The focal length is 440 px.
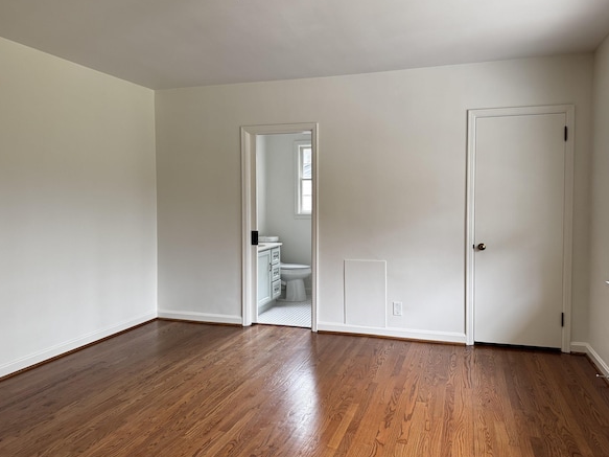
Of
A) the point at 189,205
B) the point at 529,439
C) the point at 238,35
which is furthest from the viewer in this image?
the point at 189,205

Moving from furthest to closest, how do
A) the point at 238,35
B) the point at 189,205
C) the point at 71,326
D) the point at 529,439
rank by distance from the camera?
the point at 189,205 > the point at 71,326 > the point at 238,35 > the point at 529,439

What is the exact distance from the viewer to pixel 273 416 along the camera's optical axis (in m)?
2.66

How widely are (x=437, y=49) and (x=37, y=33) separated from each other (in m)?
2.99

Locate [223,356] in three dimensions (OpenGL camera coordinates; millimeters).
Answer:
(-689, -1078, -3725)

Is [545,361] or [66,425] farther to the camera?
[545,361]

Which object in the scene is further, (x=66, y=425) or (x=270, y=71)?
(x=270, y=71)

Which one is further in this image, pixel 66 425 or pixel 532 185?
pixel 532 185

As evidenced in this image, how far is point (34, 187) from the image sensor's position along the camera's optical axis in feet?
11.4

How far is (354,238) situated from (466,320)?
1.25 m

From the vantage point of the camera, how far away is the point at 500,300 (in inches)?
150

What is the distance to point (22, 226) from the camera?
11.1 feet

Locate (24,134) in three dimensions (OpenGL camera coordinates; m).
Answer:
(-2.16, 0.73, -3.38)

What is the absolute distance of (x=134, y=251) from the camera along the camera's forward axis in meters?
4.59

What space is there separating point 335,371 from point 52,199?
2.69 meters

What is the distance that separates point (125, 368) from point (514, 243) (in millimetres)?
3380

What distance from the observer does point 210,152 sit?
4656 mm

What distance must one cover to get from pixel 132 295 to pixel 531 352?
385 centimetres

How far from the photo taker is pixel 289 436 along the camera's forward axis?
2429 millimetres

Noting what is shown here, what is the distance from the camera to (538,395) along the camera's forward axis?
2893 millimetres

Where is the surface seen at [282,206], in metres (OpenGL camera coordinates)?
(-0.34, 0.34, -6.72)

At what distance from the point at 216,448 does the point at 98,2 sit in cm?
265

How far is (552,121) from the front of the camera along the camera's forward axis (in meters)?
3.62
